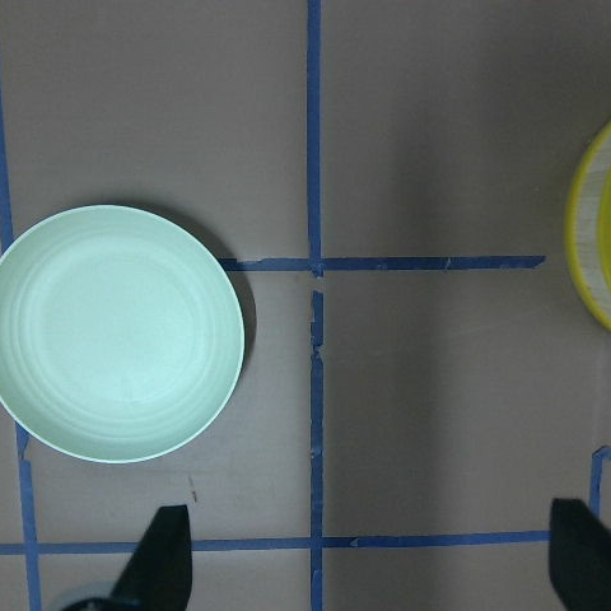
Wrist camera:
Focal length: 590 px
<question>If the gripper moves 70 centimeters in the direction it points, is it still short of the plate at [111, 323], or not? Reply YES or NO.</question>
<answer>NO.</answer>
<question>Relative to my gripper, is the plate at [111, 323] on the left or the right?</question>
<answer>Left.</answer>
